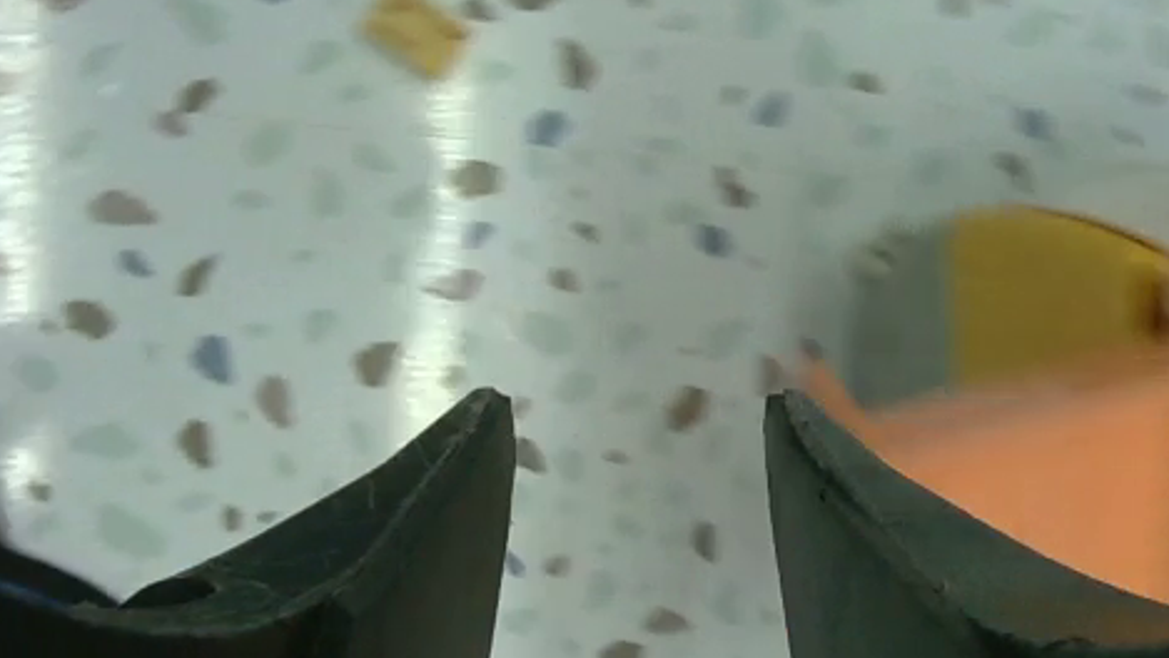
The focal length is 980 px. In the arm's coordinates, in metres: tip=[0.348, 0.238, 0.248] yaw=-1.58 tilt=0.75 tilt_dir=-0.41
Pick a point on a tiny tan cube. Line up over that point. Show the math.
Tiny tan cube: pixel (422, 36)
Going straight down, the gripper lands at: (426, 228)
Gap right in the picture ≈ -0.002 m
Gap up in the picture ≈ 0.069 m
Picture right, in the arm's axes = (cos(yaw), sin(yaw)) = (cos(-1.58), sin(-1.58)) = (-0.009, -1.000)
Picture up, in the arm's axes = (-sin(yaw), cos(yaw)) = (1.000, -0.009)
Move = gap right × picture right + gap up × picture up = -0.002 × (-0.009, -1.000) + 0.069 × (1.000, -0.009) = (0.069, 0.001) m
Target = tip + move = (0.348, 0.238) + (0.069, 0.001) = (0.417, 0.239) m
Distance to move = √(0.069² + 0.001²) = 0.069 m
Lined up already (within 0.02 m)? 0.069 ≥ 0.02, so no
